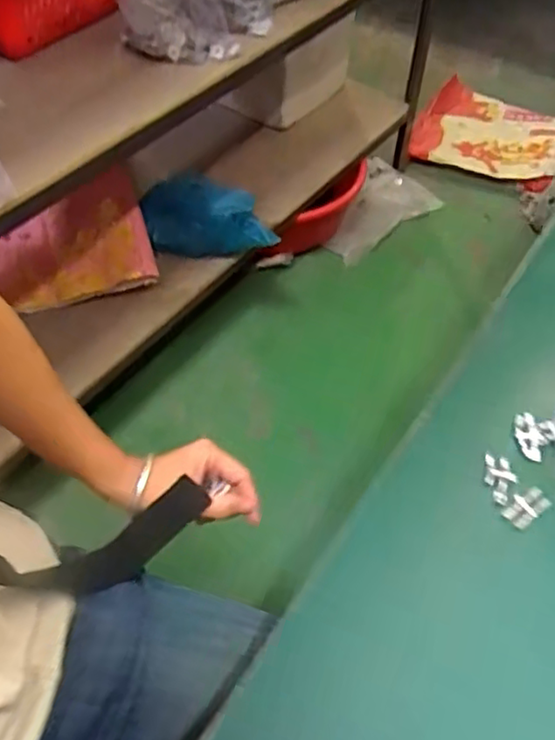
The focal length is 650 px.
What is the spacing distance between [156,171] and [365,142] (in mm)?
512

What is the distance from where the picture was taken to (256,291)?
1485 millimetres

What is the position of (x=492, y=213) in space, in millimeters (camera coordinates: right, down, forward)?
(560, -406, 1696)

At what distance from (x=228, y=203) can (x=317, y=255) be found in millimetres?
451

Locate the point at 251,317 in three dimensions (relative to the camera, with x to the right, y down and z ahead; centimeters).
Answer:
(-5.7, -11.4, 142.0)

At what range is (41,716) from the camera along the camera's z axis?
42.0cm

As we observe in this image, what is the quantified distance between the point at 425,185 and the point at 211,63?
91.9 cm

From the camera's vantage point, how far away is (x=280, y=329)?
1401 millimetres

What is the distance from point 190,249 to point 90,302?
0.22 meters

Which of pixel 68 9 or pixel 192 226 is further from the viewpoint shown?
pixel 192 226

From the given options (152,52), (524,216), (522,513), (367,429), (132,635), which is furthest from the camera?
(524,216)

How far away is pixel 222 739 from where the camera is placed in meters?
0.33

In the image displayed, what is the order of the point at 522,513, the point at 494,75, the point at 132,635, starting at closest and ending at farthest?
the point at 522,513 < the point at 132,635 < the point at 494,75

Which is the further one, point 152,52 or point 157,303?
point 157,303

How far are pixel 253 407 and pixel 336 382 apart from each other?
17.8 centimetres

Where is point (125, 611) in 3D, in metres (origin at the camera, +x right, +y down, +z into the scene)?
(-0.113, 0.179, 0.483)

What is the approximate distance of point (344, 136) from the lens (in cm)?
154.9

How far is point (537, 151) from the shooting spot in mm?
1762

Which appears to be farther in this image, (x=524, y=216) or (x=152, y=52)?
(x=524, y=216)

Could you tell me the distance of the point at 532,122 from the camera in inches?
72.31

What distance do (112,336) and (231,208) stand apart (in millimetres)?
309

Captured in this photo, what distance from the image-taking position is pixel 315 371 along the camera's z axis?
4.428 ft

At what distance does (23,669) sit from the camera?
41.1cm
